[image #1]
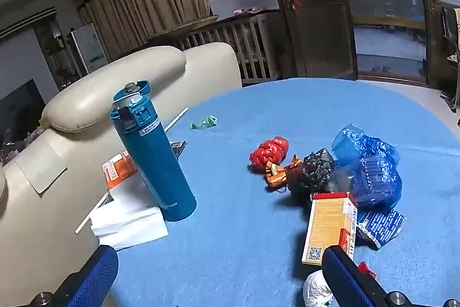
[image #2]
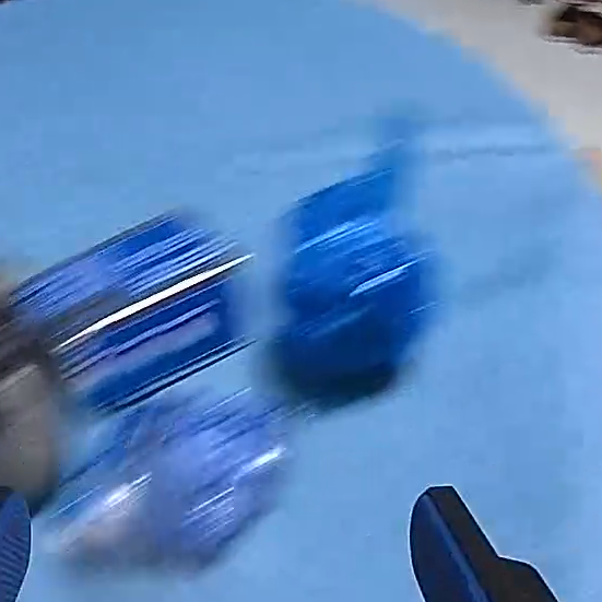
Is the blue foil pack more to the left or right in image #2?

left

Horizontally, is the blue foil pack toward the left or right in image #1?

right

